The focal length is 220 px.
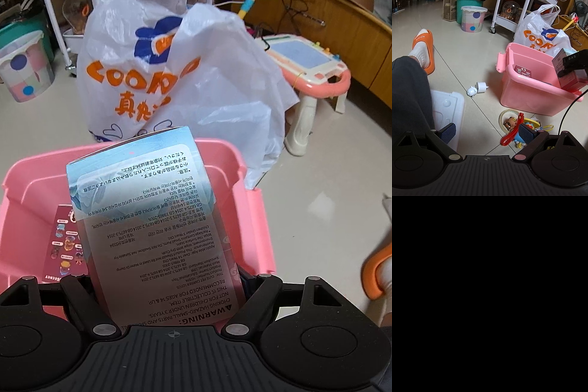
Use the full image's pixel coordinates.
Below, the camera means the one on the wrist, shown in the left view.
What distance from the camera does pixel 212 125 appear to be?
0.33 meters

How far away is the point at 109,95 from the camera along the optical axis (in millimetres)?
316

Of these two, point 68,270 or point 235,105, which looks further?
point 235,105

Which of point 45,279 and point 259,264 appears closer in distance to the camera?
point 259,264

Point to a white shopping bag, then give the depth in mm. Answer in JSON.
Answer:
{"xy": [182, 85], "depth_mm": 290}

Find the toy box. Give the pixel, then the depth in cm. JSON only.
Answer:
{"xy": [152, 229], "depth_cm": 9.4}

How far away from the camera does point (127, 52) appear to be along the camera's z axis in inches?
10.41

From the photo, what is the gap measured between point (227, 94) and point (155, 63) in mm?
116

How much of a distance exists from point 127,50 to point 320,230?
0.43m

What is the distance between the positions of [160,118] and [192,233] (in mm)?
278

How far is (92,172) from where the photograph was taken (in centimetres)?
9.7

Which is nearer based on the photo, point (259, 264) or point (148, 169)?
point (148, 169)

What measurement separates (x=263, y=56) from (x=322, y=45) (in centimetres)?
44.6

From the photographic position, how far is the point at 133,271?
90 millimetres

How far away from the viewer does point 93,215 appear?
9.3 centimetres

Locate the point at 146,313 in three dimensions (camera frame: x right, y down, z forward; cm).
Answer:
(-2.1, 5.1, 8.6)

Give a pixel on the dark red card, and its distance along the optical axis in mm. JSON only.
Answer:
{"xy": [65, 247], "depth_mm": 231}

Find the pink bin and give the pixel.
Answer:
(254,217)

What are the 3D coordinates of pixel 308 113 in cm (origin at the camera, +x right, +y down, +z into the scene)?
(22.1, -15.9, 37.6)

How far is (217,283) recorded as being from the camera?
0.304 ft

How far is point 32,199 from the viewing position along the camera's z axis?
23.7 centimetres
